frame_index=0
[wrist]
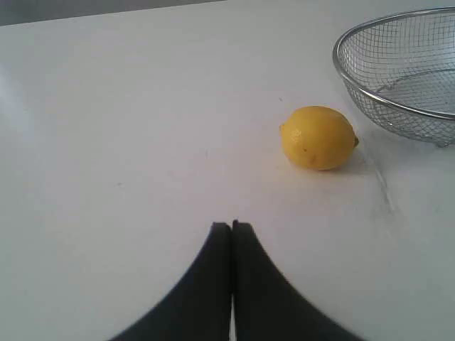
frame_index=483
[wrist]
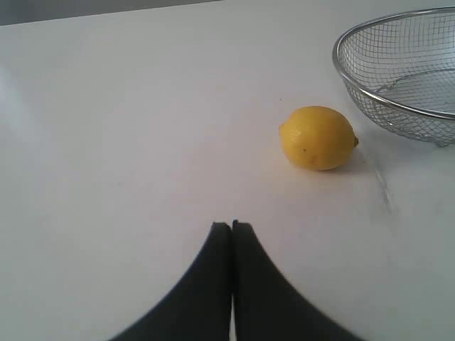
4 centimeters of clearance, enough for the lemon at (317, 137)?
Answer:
No
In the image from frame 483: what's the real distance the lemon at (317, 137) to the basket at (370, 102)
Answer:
Approximately 6.6 centimeters
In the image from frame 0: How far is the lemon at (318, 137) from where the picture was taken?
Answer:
Approximately 27.8 centimeters
